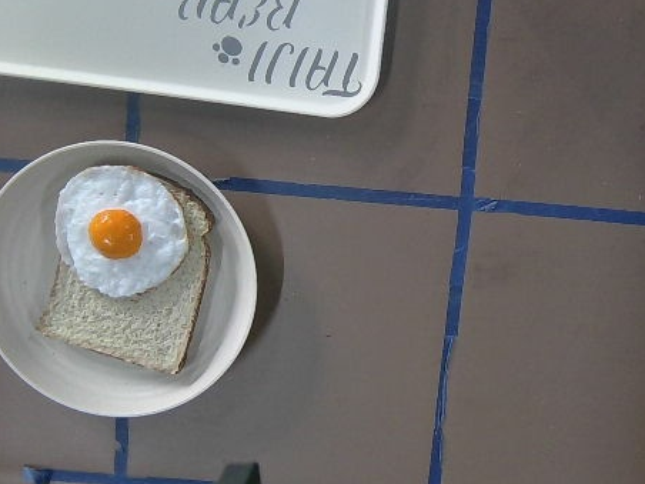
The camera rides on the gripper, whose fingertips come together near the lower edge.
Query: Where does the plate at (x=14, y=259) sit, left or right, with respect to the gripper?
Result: For the plate at (x=14, y=259), it's left.
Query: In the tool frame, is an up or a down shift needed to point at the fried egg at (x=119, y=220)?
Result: Move the gripper up.
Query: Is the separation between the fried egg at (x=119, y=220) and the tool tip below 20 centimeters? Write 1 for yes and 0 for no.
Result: 0
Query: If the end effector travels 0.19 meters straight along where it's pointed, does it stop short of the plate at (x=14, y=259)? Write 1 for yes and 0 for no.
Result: 1
